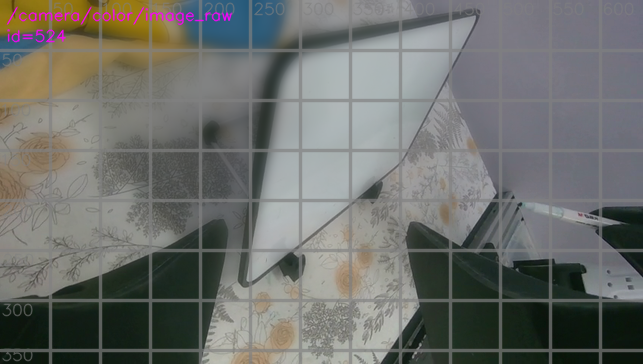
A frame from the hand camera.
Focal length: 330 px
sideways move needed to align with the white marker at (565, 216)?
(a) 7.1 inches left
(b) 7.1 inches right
(b)
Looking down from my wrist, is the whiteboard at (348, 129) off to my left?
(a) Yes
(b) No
(b)
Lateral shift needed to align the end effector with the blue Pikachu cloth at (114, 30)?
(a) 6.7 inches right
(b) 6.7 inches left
(b)
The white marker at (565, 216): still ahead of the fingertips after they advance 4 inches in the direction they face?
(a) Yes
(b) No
(b)
